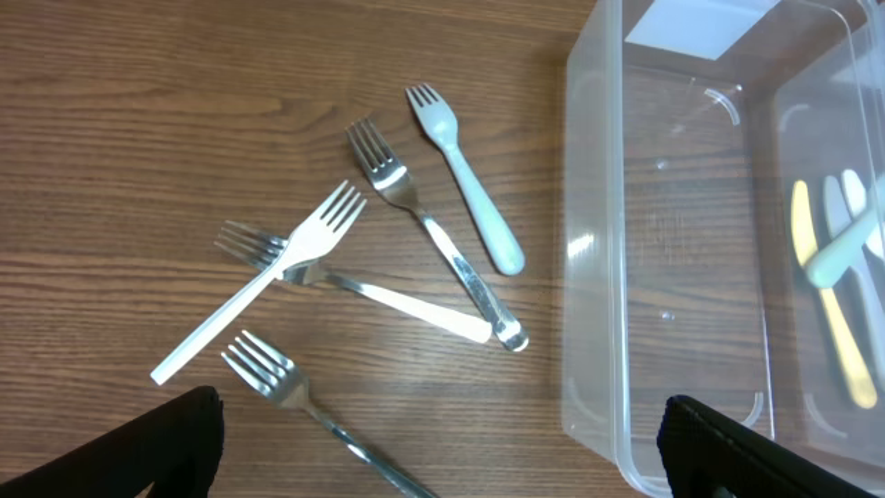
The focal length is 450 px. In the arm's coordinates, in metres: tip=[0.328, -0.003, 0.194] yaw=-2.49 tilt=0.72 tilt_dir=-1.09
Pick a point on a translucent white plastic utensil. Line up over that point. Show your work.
Translucent white plastic utensil: pixel (852, 186)
Going straight down, the gripper lands at: (393, 377)
Gap right in the picture ~ 0.308 m
Gap up in the picture ~ 0.132 m
Picture right, in the arm's axes = (cos(yaw), sin(yaw)) = (cos(-2.49), sin(-2.49)) = (-0.795, -0.606)
Picture up, in the arm's axes = (-sin(yaw), cos(yaw)) = (0.606, -0.795)
Move = gap right * picture right + gap up * picture up = 0.308 * (-0.795, -0.606) + 0.132 * (0.606, -0.795) = (-0.165, -0.292) m
Goal = tip + move = (0.328, -0.003) + (-0.165, -0.292) = (0.163, -0.295) m
Length of the move = sqrt((-0.165)**2 + (-0.292)**2) = 0.335 m
Lined up to begin with (within 0.02 m)? 0.335 >= 0.02, so no
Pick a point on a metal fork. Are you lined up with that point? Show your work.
Metal fork: pixel (385, 170)
Going straight down, the gripper lands at: (393, 377)
Gap right in the picture ~ -0.012 m
Gap up in the picture ~ 0.140 m
Picture right, in the arm's axes = (cos(yaw), sin(yaw)) = (cos(-2.49), sin(-2.49)) = (-0.795, -0.606)
Picture up, in the arm's axes = (-sin(yaw), cos(yaw)) = (0.606, -0.795)
Move = gap right * picture right + gap up * picture up = -0.012 * (-0.795, -0.606) + 0.140 * (0.606, -0.795) = (0.094, -0.104) m
Goal = tip + move = (0.328, -0.003) + (0.094, -0.104) = (0.422, -0.107) m
Length of the move = sqrt(0.094**2 + (-0.104)**2) = 0.140 m
Lined up (within 0.02 m)? 0.140 >= 0.02, so no
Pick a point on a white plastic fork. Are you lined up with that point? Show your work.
White plastic fork: pixel (437, 119)
Going straight down, the gripper lands at: (393, 377)
Gap right in the picture ~ 0.023 m
Gap up in the picture ~ 0.181 m
Picture right, in the arm's axes = (cos(yaw), sin(yaw)) = (cos(-2.49), sin(-2.49)) = (-0.795, -0.606)
Picture up, in the arm's axes = (-sin(yaw), cos(yaw)) = (0.606, -0.795)
Move = gap right * picture right + gap up * picture up = 0.023 * (-0.795, -0.606) + 0.181 * (0.606, -0.795) = (0.091, -0.158) m
Goal = tip + move = (0.328, -0.003) + (0.091, -0.158) = (0.419, -0.161) m
Length of the move = sqrt(0.091**2 + (-0.158)**2) = 0.182 m
Lined up (within 0.02 m)? 0.182 >= 0.02, so no
